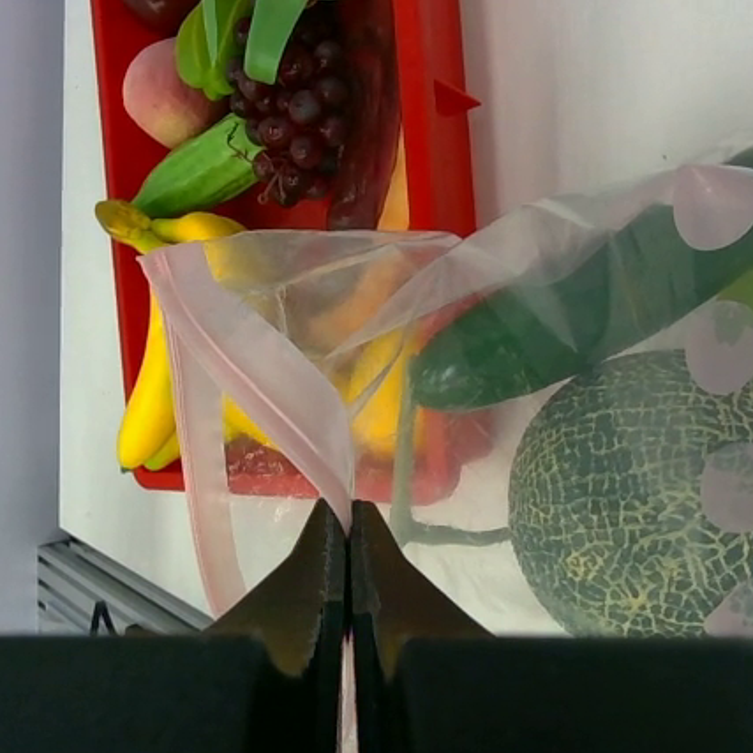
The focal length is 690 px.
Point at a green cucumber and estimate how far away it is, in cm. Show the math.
Location: (205, 170)
Opposite edges: (178, 147), (215, 205)
Span in pixels = √((215 - 178)² + (205 - 147)²) = 69 px
Actual span ≈ 4.7 cm
Distance from the camera = focal length × actual span / span in pixels = 690 × 4.7 / 69 = 47.0 cm
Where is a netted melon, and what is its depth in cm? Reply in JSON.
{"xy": [672, 503], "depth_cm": 21.1}
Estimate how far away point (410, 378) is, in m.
0.227
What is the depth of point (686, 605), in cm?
20.4
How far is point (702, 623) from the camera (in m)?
0.203
